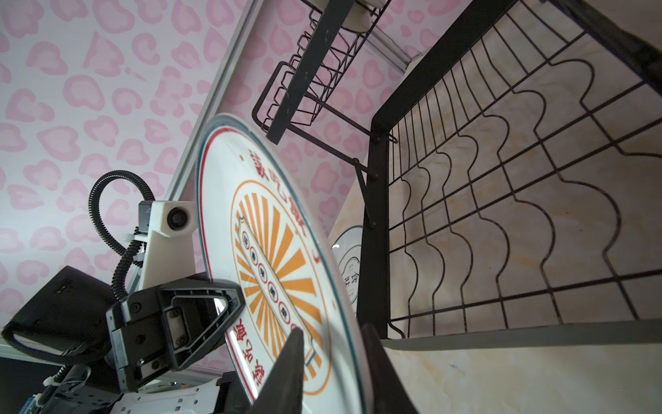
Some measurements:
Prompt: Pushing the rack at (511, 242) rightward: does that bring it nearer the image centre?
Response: no

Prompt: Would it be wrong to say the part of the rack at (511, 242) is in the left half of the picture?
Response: yes

